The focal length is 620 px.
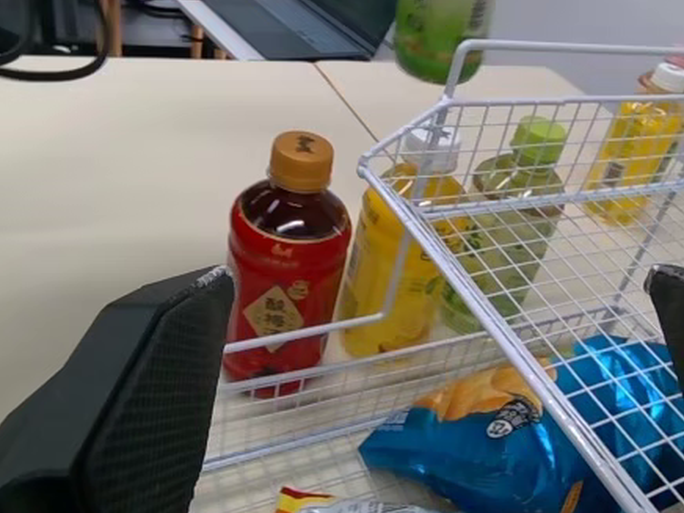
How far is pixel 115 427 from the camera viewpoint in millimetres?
65

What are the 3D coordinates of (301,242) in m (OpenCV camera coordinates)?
(-0.019, -0.007, 0.301)

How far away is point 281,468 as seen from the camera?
0.33 metres

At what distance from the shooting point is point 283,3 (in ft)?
4.35

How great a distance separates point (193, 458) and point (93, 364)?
2.4 centimetres

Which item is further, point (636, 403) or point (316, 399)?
point (316, 399)

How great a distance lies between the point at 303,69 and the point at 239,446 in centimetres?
54.2

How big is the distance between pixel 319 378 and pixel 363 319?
7.7 cm

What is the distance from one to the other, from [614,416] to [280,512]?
0.15 m

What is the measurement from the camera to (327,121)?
653 mm

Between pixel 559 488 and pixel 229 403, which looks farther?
pixel 229 403

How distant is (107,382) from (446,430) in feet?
0.74

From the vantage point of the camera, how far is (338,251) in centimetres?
31.5

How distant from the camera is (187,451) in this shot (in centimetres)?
8.4

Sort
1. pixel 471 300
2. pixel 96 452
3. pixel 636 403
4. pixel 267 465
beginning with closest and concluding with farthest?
pixel 96 452, pixel 471 300, pixel 636 403, pixel 267 465

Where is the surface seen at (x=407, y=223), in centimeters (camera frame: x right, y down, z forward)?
(2.4, -1.2, 22.1)

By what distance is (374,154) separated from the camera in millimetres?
251

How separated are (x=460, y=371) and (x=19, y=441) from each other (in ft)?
1.13

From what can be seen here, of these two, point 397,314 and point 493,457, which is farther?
point 397,314

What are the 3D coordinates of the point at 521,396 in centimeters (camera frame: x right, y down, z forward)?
(7.4, 5.8, 24.9)

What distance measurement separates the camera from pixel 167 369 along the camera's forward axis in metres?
0.08

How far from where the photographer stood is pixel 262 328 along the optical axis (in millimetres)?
331

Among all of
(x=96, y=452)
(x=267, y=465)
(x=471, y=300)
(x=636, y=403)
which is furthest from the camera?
(x=267, y=465)
